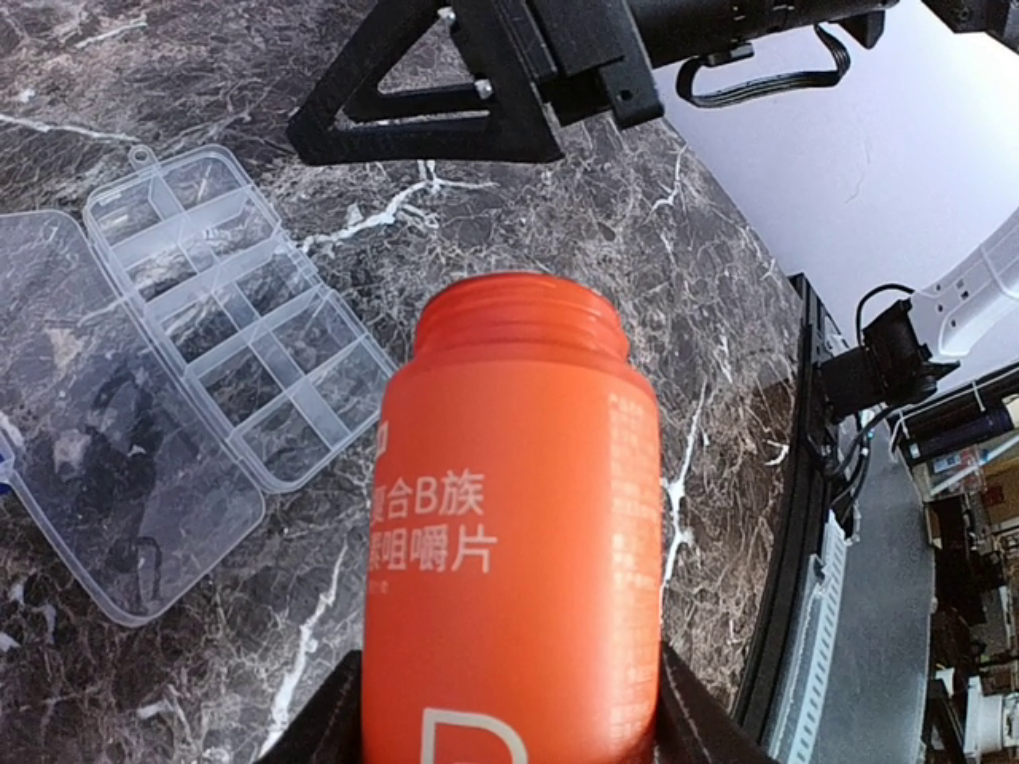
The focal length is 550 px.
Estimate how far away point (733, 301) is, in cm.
44.9
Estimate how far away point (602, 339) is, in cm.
9.0
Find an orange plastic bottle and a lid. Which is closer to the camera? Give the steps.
Orange plastic bottle: at (515, 556), depth ≈ 6.9 cm
Lid: at (129, 484), depth ≈ 14.3 cm
Compare the depths: 6.9 < 14.3
Closer: orange plastic bottle
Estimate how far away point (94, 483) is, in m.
0.136
